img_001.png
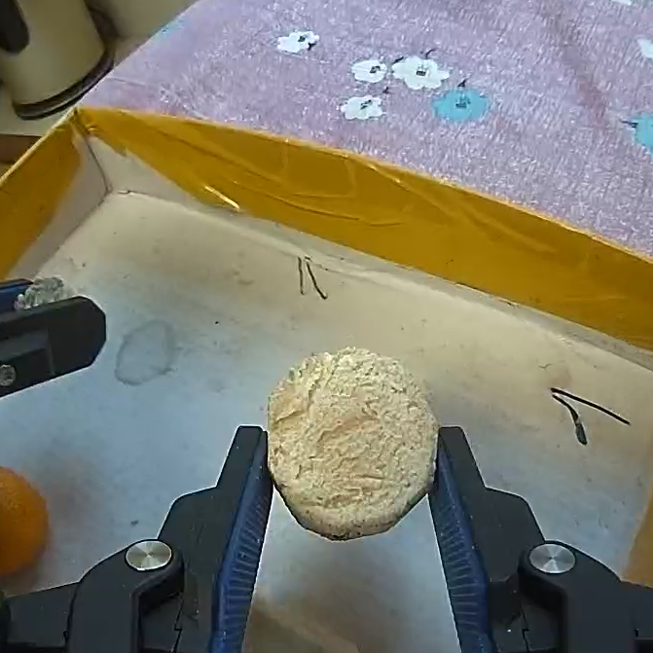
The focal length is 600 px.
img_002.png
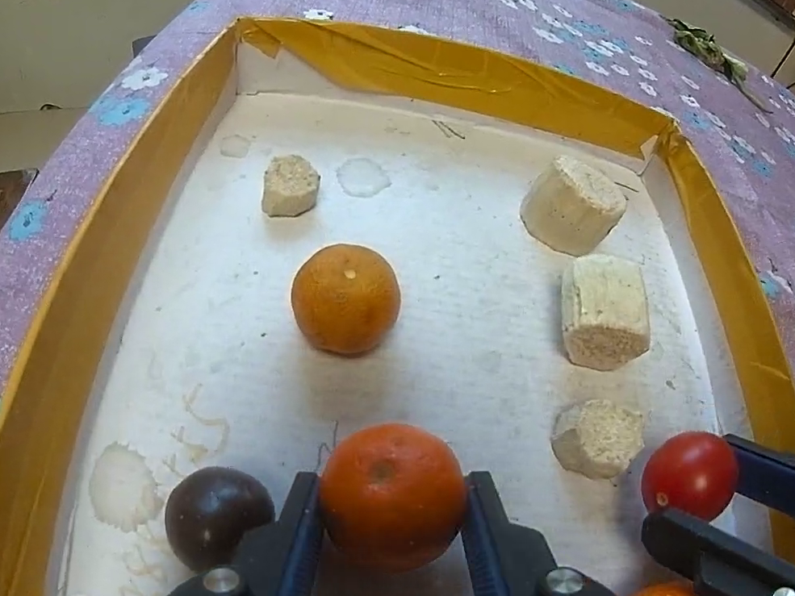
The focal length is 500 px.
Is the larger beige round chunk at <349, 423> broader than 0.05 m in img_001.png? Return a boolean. False
